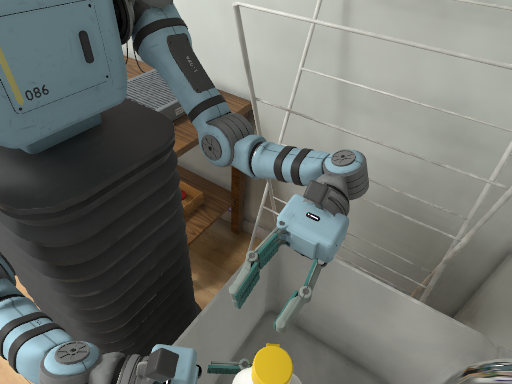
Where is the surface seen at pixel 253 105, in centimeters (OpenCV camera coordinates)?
(-0.7, -22.8, 89.4)

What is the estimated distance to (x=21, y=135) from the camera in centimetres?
48.4

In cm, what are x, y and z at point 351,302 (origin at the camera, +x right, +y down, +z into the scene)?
(22.1, 25.5, 78.4)

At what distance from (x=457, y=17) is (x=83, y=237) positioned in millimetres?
1021

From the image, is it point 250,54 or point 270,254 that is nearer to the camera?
point 270,254

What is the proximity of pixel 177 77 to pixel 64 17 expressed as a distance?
185mm

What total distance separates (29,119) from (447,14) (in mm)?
995

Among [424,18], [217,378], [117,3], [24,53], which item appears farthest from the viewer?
[424,18]

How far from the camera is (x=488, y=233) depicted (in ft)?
3.789

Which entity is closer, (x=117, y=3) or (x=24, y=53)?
(x=24, y=53)

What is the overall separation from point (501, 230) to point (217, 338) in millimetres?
995

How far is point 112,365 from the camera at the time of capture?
37.6cm

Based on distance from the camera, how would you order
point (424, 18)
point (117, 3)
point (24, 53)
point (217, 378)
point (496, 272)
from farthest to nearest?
point (496, 272) > point (424, 18) > point (217, 378) > point (117, 3) > point (24, 53)

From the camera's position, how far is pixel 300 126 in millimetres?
1351

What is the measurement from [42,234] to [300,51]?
3.254ft

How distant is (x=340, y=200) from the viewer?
452mm

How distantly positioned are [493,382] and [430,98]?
3.025ft

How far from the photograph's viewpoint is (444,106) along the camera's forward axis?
1019 mm

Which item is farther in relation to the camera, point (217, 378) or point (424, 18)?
point (424, 18)

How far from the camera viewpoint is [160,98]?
125.3 cm

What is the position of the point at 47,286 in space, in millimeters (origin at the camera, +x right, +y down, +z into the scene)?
(-404, 183, 657)

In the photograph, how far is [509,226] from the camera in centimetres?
110.3

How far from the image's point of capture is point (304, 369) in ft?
2.851
